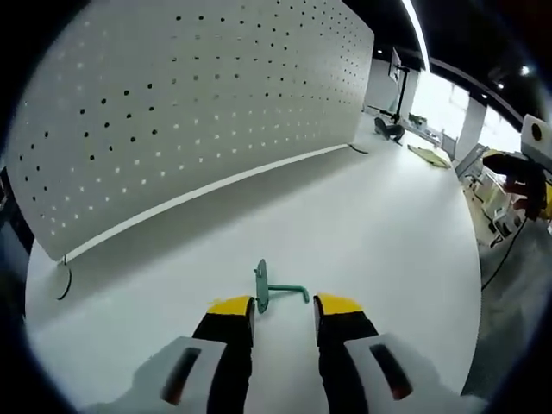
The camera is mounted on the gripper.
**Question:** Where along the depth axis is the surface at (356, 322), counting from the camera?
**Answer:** 7 centimeters.

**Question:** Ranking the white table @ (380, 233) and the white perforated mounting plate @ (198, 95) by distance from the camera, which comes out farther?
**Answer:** The white table.

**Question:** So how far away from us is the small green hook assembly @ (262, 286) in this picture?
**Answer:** 14 centimeters.

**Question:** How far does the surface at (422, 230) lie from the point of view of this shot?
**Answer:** 22 centimeters.

